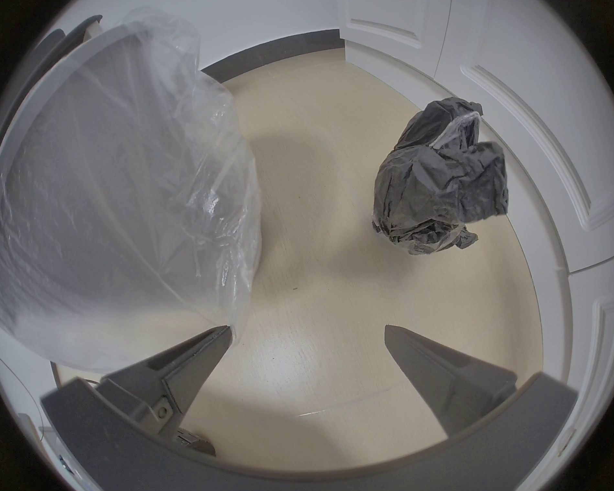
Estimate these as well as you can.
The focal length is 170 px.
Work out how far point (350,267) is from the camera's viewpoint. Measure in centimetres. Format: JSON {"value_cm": 20.4}
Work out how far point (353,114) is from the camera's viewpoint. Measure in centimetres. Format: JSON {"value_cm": 28.6}
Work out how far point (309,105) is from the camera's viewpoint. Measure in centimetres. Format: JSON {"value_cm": 31.3}
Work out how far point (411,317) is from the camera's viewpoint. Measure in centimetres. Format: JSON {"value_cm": 17.5}
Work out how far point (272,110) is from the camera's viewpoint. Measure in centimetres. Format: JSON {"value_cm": 32.8}
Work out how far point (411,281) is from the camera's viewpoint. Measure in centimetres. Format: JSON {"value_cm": 18.7}
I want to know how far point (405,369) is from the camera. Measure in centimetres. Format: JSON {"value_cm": 6.7}
